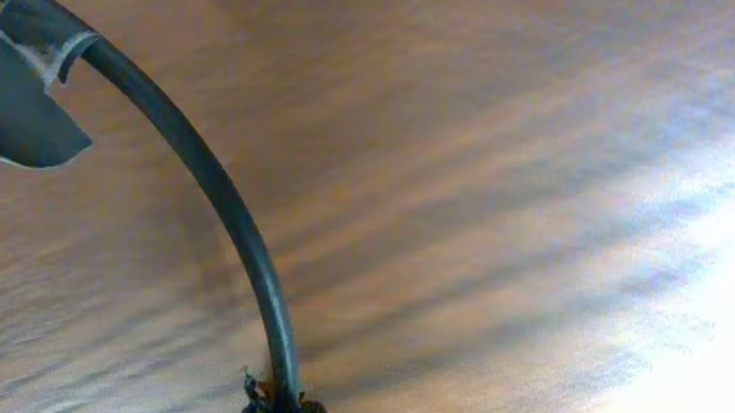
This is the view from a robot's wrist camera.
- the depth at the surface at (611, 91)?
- 96 mm
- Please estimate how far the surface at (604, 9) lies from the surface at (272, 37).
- 52 mm
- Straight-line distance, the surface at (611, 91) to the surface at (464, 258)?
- 35 mm
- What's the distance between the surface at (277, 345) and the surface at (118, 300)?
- 29 mm
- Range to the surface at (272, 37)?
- 90 mm
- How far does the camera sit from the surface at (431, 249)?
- 97 mm
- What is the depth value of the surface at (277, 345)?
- 91 mm
